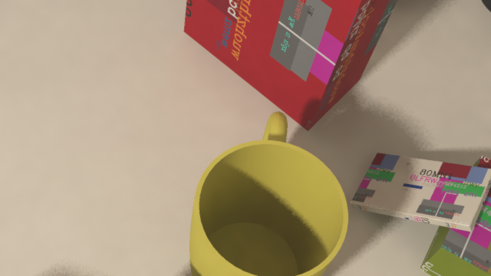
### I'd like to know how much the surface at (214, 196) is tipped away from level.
~88 deg

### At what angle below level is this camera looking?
~59 deg

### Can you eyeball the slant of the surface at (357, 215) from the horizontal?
~0 deg

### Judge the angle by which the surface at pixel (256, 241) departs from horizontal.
~0 deg

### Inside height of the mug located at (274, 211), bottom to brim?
~91 mm

